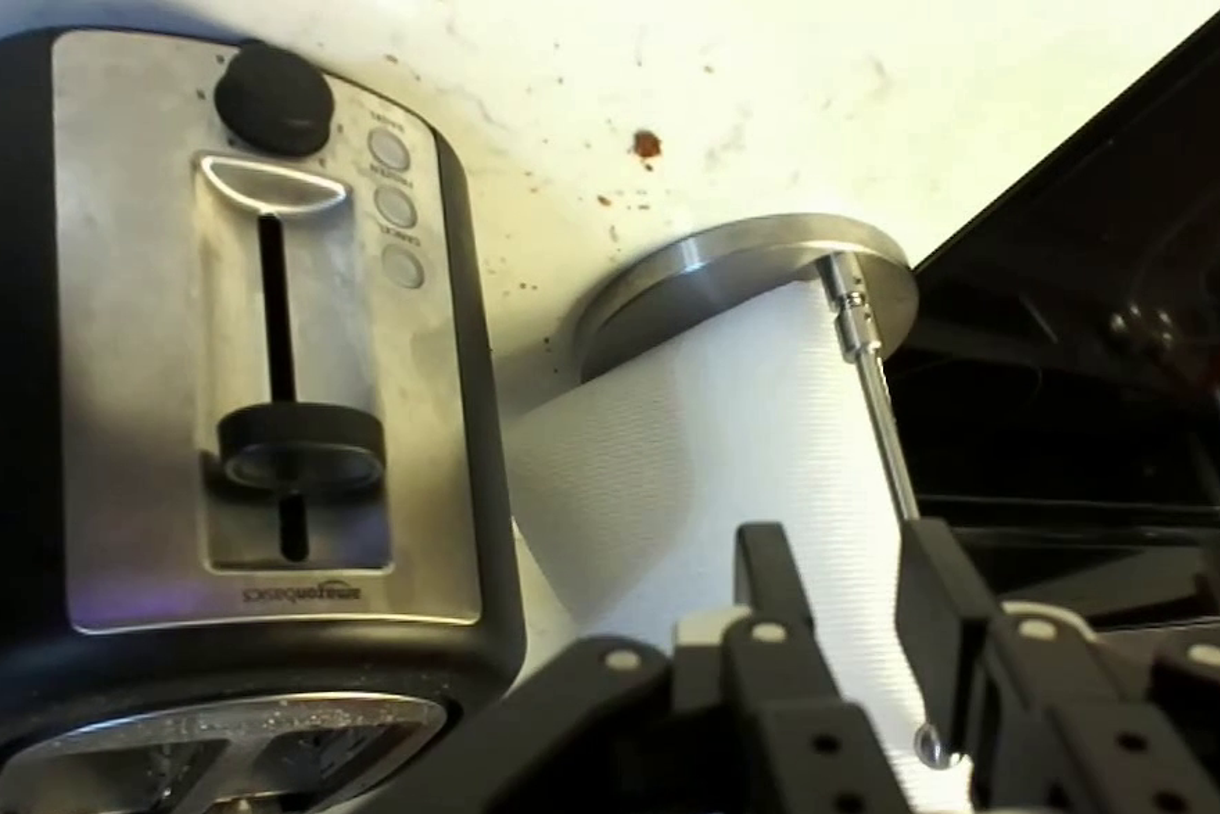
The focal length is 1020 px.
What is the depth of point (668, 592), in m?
0.42
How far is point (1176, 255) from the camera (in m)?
1.04
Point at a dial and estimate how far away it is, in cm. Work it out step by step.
Location: (275, 100)
Edges: (260, 150), (292, 54)
Size in the image = √((292 − 260)² + (150 − 54)²) = 101 px
Physical size ≈ 2.7 cm
Distance from the camera = focal length × physical size ÷ size in the image = 1020 × 2.7 ÷ 101 = 27.3 cm
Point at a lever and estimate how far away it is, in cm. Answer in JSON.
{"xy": [302, 447], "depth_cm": 21.9}
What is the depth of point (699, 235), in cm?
42.2
